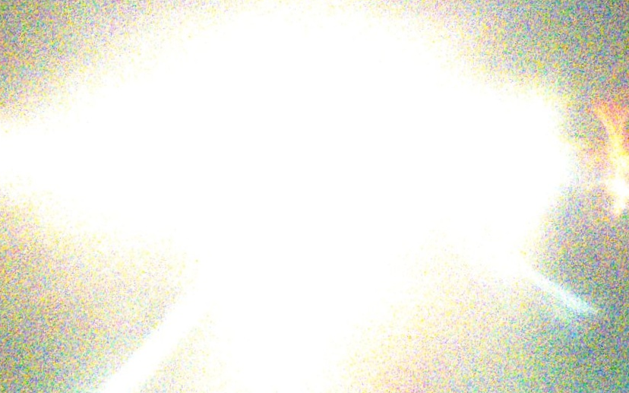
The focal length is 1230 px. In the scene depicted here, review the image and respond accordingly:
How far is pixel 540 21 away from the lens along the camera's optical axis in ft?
186

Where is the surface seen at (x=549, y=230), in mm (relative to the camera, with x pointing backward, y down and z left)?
(-52234, 1391, -10058)

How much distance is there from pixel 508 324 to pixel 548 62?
11853 mm

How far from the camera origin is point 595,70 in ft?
186

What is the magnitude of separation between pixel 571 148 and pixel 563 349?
161ft

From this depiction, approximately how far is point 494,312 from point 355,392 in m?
45.5

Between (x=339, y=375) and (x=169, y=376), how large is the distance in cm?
117

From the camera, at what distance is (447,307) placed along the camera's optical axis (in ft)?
173

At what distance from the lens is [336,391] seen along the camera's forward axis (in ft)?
25.5

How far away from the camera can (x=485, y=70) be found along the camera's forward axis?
57419mm

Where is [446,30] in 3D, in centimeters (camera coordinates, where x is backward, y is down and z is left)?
(-5748, -747, -623)

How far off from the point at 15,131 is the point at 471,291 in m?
22.1

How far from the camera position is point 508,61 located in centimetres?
5722

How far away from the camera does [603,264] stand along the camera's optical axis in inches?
2238

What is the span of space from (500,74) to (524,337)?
11.7 meters

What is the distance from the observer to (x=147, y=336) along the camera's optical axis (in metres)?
9.51

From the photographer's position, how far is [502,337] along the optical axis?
52.4m

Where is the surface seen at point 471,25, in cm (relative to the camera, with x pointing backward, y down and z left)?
(-5238, -702, -675)
